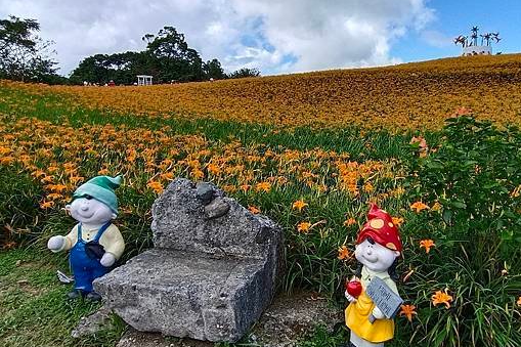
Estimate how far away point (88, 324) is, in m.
2.52
